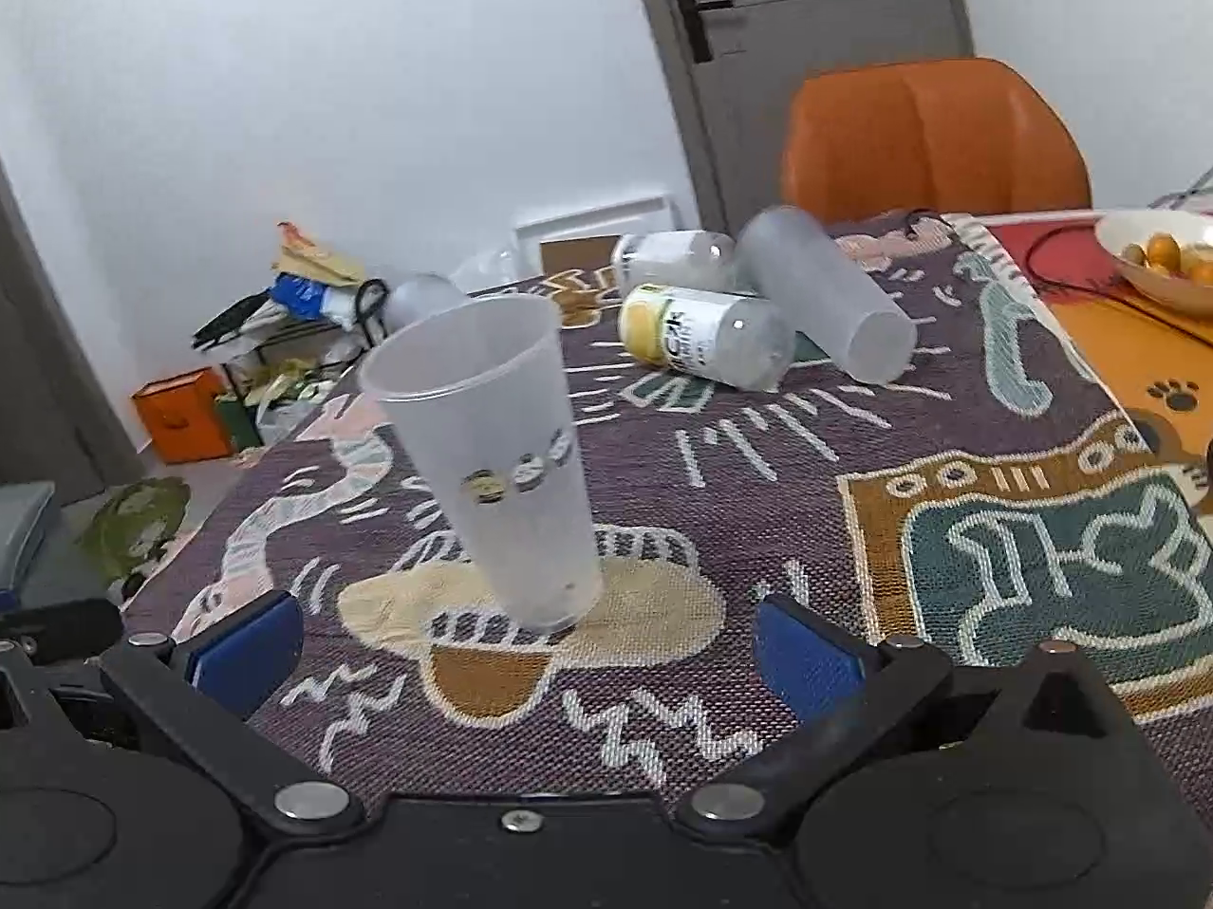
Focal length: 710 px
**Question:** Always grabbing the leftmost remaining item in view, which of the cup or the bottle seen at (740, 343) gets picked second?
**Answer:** the bottle

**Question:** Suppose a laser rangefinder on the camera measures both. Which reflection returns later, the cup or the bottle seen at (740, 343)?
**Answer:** the bottle

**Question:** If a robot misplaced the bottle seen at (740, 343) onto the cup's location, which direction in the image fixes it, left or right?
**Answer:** right

